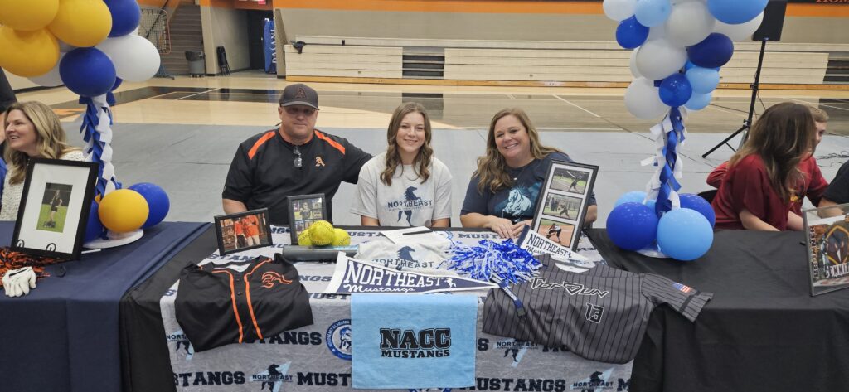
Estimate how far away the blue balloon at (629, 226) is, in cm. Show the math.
Edge pixels: (605, 226), (657, 226)
Physical size ~ 20.6 cm
Size in the image = 657 - 605 = 52 px
Focal length ~ 520 px
Distance = focal length * physical size / size in the image = 520 * 20.6 / 52 = 206.0 cm
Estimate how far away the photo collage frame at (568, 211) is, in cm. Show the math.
Edge pixels: (578, 163), (553, 241)
Physical size ~ 33.6 cm
Size in the image = sqrt((578 - 553)**2 + (241 - 163)**2) = 82 px
Distance = focal length * physical size / size in the image = 520 * 33.6 / 82 = 213.1 cm
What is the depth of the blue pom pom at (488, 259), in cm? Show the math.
Edge pixels: (446, 264), (542, 264)
Physical size ~ 35.2 cm
Size in the image = 542 - 446 = 96 px
Distance = focal length * physical size / size in the image = 520 * 35.2 / 96 = 190.7 cm
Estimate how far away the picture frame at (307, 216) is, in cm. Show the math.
Edge pixels: (298, 195), (298, 244)
Physical size ~ 19.8 cm
Size in the image = 244 - 195 = 49 px
Distance = focal length * physical size / size in the image = 520 * 19.8 / 49 = 210.1 cm
